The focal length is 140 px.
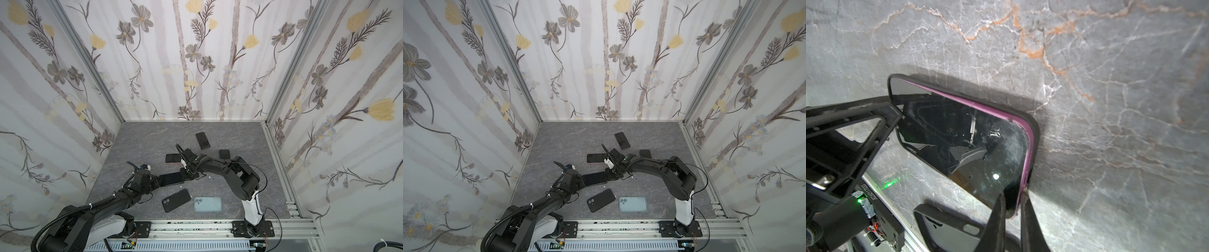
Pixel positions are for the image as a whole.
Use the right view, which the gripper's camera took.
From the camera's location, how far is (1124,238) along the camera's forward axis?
0.08m

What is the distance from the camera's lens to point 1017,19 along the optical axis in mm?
80

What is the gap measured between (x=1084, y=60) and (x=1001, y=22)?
52mm

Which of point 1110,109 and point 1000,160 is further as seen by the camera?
point 1000,160

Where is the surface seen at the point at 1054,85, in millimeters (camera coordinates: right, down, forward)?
(24, -18, 79)

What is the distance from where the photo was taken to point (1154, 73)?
0.197 feet

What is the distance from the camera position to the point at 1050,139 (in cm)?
8.8

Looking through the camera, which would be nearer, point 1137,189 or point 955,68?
point 1137,189

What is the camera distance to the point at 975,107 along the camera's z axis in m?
0.09

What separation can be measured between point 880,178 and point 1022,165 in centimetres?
29.4

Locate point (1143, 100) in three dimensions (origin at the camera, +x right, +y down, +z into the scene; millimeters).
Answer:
(59, -8, 64)

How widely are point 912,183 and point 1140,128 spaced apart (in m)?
0.24

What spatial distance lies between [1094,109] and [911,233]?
0.33 meters

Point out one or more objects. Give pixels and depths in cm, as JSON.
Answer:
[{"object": "black phone case", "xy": [1035, 130], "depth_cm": 8.4}]

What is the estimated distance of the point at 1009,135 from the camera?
8.2 centimetres

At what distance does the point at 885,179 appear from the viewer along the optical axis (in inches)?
9.29

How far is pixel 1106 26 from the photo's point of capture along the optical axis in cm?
6.3

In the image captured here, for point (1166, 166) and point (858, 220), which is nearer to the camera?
point (1166, 166)
